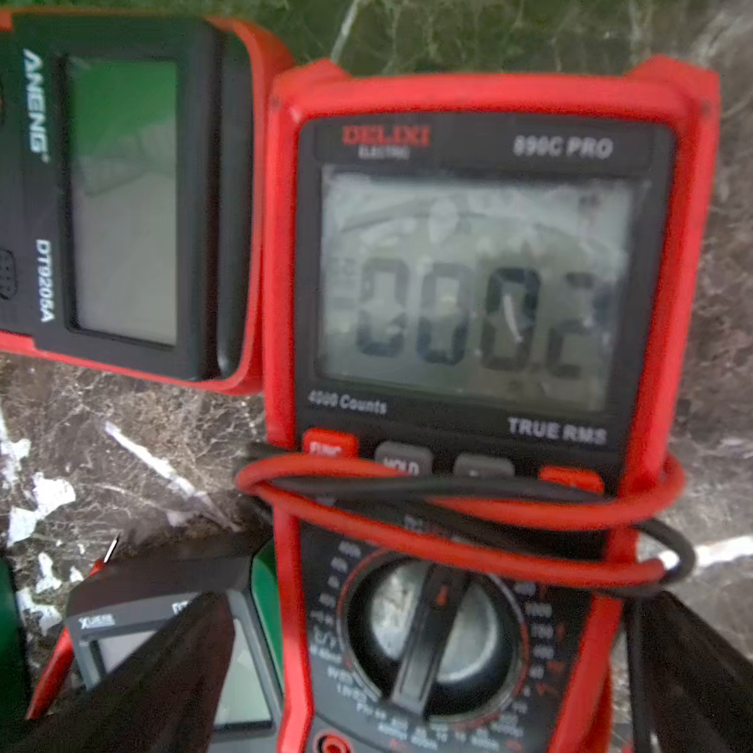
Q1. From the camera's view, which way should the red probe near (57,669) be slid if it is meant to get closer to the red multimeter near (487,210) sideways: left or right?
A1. Right

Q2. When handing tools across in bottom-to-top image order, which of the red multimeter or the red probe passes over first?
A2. The red probe

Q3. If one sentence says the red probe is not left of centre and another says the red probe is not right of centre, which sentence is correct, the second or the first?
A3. The second

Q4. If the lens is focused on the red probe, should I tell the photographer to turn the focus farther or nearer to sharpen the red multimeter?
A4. Nearer

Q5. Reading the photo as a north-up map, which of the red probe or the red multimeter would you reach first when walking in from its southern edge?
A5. The red probe

